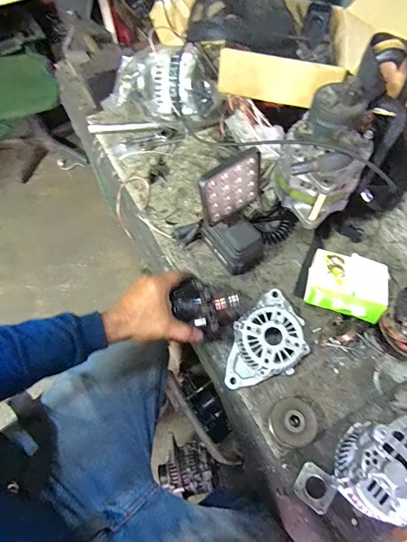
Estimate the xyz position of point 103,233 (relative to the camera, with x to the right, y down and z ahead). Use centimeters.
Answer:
(-40.5, -15.0, 132.0)

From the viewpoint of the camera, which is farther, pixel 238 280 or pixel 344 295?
pixel 238 280

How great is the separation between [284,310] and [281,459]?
226 millimetres

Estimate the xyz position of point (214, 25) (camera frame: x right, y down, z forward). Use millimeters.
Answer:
(18, -411, 546)

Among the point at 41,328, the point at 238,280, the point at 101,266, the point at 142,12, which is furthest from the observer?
the point at 101,266

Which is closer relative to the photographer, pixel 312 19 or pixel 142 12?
pixel 312 19

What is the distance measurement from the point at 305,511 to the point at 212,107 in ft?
2.463

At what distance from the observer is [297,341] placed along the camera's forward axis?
0.535m

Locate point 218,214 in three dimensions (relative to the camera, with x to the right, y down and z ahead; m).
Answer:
(0.024, -0.091, 0.526)

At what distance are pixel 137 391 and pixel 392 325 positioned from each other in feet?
1.422

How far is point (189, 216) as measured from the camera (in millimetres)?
689

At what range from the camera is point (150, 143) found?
798 millimetres

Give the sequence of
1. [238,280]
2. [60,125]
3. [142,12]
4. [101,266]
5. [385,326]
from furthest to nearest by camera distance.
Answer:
[60,125] → [101,266] → [142,12] → [238,280] → [385,326]

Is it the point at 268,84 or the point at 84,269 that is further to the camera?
the point at 84,269

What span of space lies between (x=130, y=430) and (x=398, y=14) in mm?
922

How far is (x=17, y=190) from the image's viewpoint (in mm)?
1477

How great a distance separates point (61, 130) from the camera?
1572 millimetres

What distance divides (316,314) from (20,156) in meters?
1.546

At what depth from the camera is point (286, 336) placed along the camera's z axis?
21.12 inches

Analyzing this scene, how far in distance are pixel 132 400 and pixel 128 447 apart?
0.075m

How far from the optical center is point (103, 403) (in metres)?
0.526

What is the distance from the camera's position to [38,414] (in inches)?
19.40

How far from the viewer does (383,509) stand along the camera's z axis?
16.39 inches
